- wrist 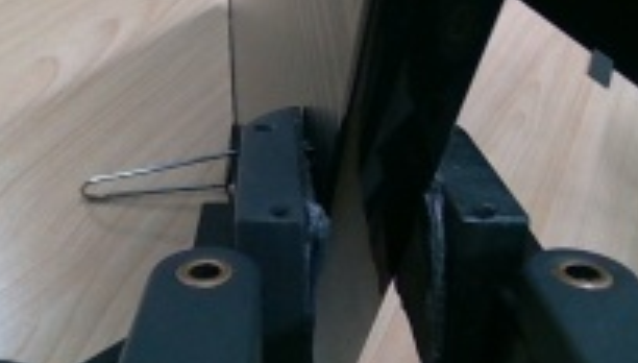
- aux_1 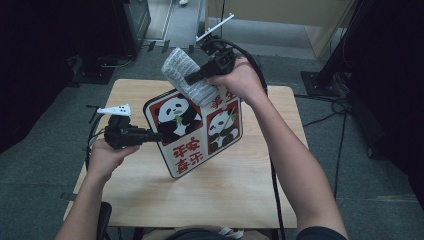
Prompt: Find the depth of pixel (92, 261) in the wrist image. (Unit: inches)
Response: 11.0 in

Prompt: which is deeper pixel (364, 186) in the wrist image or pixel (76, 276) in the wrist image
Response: Pixel (76, 276) in the wrist image

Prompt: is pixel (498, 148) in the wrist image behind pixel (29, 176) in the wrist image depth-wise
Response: Yep

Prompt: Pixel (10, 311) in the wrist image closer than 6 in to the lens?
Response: Nope

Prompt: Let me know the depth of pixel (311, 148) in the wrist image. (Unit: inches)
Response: 4.1 in

